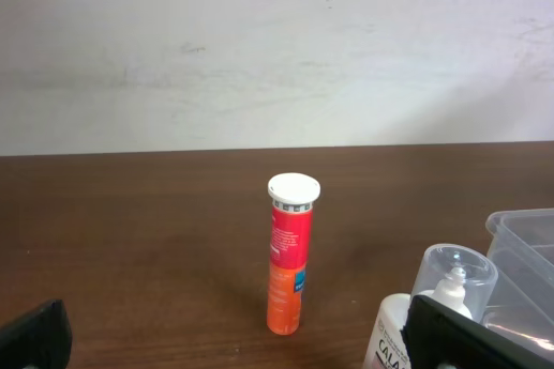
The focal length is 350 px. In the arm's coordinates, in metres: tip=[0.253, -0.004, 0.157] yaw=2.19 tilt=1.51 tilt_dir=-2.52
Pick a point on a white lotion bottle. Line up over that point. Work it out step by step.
White lotion bottle: at (450, 279)
Spot straight below the gripper: below the image
Error right in the image ~ 0.104 m
Error up in the image ~ 0.061 m
Image right, in the arm's axes = (cos(yaw), sin(yaw)) = (cos(2.19), sin(2.19)) = (-0.580, 0.814)
Image up, in the arm's axes = (-sin(yaw), cos(yaw)) = (-0.814, -0.580)
Move = error right * image right + error up * image up = 0.104 * (-0.580, 0.814) + 0.061 * (-0.814, -0.580) = (-0.110, 0.049) m
Goal = tip + move = (0.253, -0.004) + (-0.110, 0.049) = (0.143, 0.045) m
Length of the move = sqrt((-0.110)**2 + 0.049**2) = 0.120 m
Lined up before the move (within 0.02 m)? 0.120 >= 0.02, so no
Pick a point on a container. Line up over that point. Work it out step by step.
Container: at (534, 309)
Spot straight below the gripper: below the image
Error right in the image ~ 0.204 m
Error up in the image ~ 0.103 m
Image right, in the arm's axes = (cos(yaw), sin(yaw)) = (cos(2.19), sin(2.19)) = (-0.580, 0.814)
Image up, in the arm's axes = (-sin(yaw), cos(yaw)) = (-0.814, -0.580)
Move = error right * image right + error up * image up = 0.204 * (-0.580, 0.814) + 0.103 * (-0.814, -0.580) = (-0.202, 0.106) m
Goal = tip + move = (0.253, -0.004) + (-0.202, 0.106) = (0.051, 0.102) m
Length of the move = sqrt((-0.202)**2 + 0.106**2) = 0.228 m
Lined up before the move (within 0.02 m)? 0.228 >= 0.02, so no
